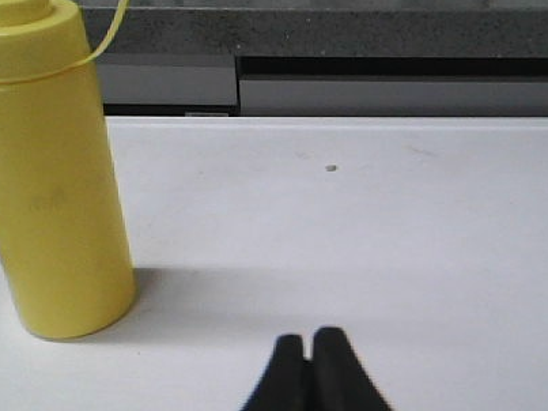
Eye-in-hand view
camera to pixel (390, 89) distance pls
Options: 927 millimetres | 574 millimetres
574 millimetres
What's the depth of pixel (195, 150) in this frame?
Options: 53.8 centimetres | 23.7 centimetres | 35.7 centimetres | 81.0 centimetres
53.8 centimetres
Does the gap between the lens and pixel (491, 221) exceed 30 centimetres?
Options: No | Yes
Yes
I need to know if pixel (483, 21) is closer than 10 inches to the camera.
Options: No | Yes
No
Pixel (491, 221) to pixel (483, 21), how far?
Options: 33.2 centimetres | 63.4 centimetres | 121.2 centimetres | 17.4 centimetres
17.4 centimetres
